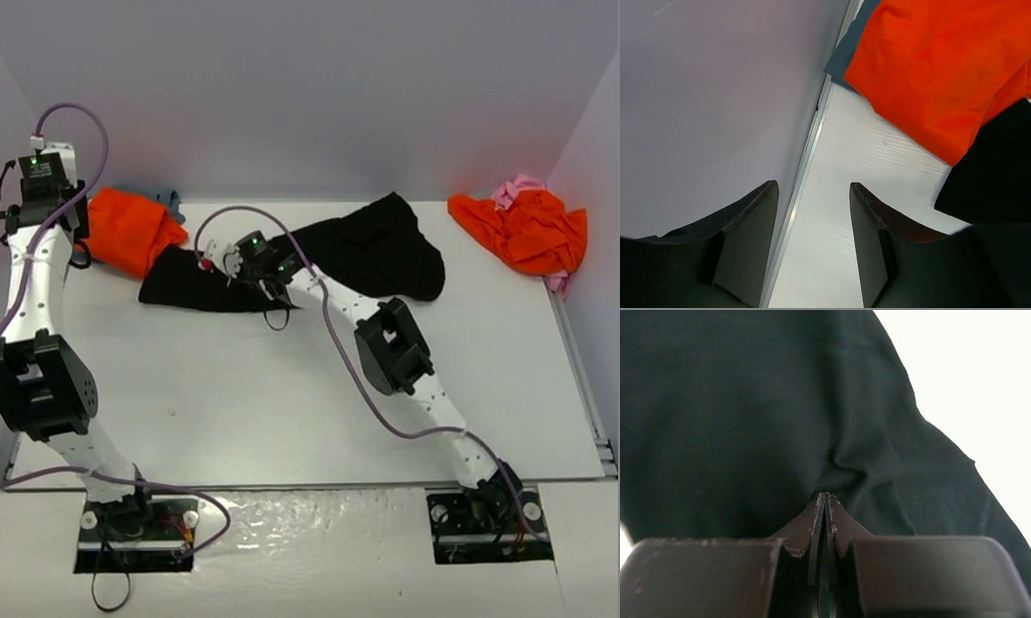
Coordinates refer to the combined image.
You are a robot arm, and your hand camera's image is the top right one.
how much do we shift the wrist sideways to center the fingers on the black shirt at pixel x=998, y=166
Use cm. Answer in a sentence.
In the left-right direction, the black shirt at pixel x=998, y=166 is displaced from the claw by 22.4 centimeters right.
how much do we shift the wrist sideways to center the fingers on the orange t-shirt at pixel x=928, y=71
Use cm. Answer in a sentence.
In the left-right direction, the orange t-shirt at pixel x=928, y=71 is displaced from the claw by 11.5 centimeters right.
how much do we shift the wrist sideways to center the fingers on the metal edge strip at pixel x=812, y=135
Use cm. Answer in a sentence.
In the left-right direction, the metal edge strip at pixel x=812, y=135 is displaced from the claw by 1.1 centimeters left.
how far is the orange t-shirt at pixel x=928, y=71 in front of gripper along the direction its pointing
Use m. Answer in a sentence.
Ignoring sideways offset, the orange t-shirt at pixel x=928, y=71 is ahead of the fingertips along the gripper's pointing direction by 0.156 meters.
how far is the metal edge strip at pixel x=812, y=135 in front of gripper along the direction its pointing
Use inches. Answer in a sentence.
The remaining forward travel before the fingers are even with the metal edge strip at pixel x=812, y=135 is 7.9 inches.
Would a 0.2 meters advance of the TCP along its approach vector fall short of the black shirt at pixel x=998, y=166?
no
